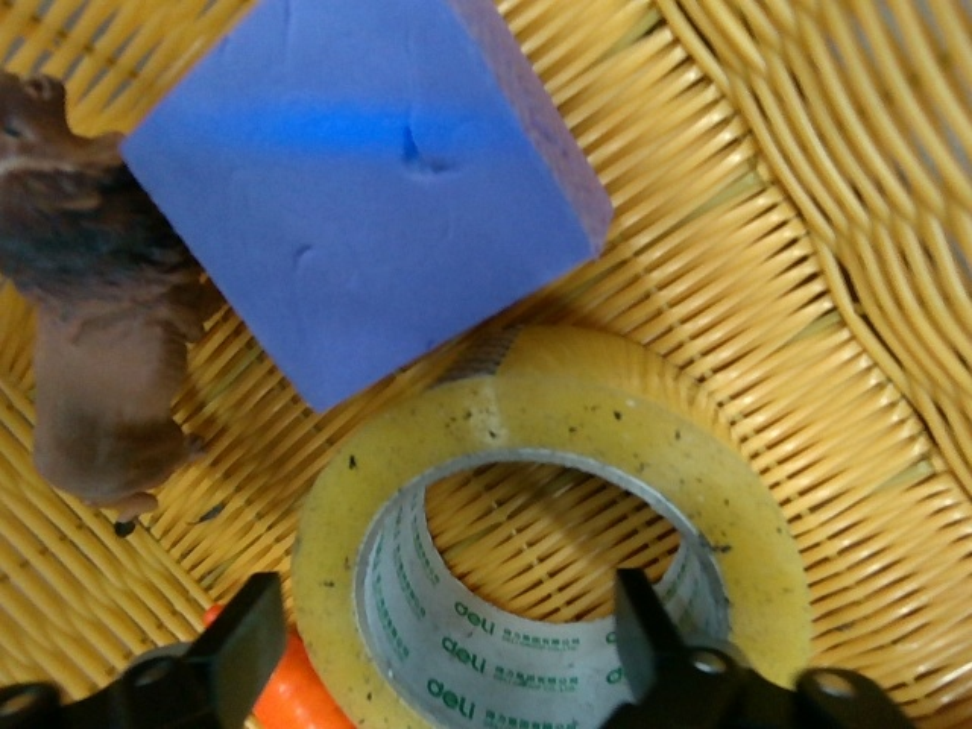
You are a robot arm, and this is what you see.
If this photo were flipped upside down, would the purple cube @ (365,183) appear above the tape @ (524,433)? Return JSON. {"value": "no"}
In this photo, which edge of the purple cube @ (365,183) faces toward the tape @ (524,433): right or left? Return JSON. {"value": "right"}
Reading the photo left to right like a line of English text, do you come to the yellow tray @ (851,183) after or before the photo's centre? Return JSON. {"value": "after"}
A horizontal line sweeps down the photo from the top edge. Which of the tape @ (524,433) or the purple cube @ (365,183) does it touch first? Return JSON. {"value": "the purple cube"}
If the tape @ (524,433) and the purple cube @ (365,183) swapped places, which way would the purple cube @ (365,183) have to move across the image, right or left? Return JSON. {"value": "right"}
